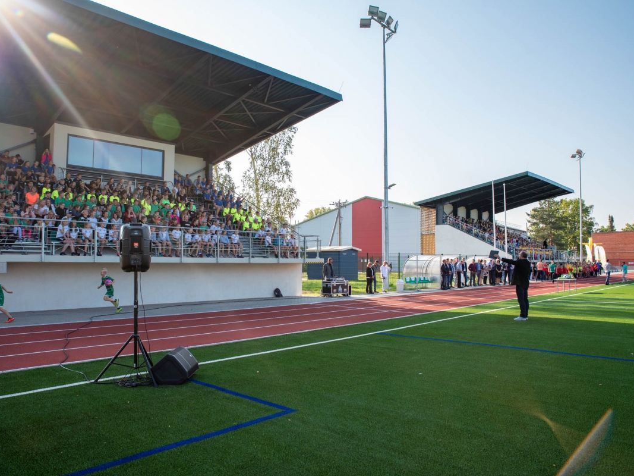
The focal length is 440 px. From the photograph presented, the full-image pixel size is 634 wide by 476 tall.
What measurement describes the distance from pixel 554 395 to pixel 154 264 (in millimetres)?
15601

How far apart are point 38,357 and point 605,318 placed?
1517cm

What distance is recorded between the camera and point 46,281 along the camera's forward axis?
611 inches

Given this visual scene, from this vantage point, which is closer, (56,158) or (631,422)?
(631,422)

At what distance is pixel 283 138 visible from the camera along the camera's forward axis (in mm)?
36636

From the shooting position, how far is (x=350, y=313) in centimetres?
1534

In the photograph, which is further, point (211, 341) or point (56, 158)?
point (56, 158)

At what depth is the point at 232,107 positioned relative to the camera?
21882 millimetres

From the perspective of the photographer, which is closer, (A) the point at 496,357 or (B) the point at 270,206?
(A) the point at 496,357

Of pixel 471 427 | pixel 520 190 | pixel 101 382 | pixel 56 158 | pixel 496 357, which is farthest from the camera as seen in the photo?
pixel 520 190

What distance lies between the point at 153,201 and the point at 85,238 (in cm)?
452

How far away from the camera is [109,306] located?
16.7 metres

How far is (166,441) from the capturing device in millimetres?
4212

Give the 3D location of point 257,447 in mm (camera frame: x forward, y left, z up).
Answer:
(4095, 557, -1954)

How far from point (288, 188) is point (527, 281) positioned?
25.6m

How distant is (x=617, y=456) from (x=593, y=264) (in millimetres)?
50345

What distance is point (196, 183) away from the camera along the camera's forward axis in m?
24.6

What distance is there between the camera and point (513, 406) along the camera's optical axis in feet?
17.4

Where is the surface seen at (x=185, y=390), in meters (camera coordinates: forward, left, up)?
(5.91, 1.79, -2.06)

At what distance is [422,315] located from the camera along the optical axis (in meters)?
14.8

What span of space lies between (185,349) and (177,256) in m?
11.6

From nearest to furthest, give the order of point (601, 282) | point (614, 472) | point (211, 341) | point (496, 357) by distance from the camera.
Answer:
point (614, 472), point (496, 357), point (211, 341), point (601, 282)

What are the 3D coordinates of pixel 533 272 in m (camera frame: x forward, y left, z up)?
(39.42, -19.26, -3.03)
